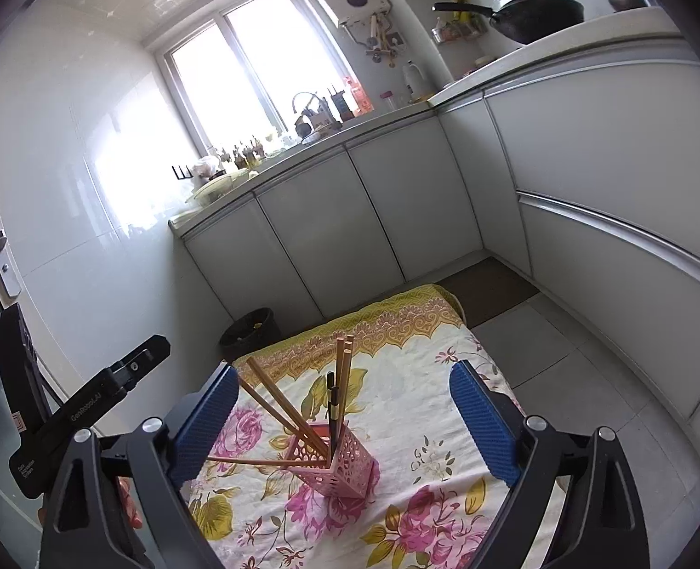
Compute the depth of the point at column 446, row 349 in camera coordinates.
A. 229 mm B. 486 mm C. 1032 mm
B.
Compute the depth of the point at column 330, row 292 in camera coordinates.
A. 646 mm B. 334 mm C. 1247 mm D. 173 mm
C.
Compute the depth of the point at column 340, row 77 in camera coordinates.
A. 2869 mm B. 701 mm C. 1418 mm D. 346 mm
C.
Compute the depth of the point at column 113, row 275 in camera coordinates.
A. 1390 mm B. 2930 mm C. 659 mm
C.
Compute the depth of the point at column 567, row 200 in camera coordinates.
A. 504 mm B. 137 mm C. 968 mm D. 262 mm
A.
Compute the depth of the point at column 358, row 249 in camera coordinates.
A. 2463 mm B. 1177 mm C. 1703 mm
B.
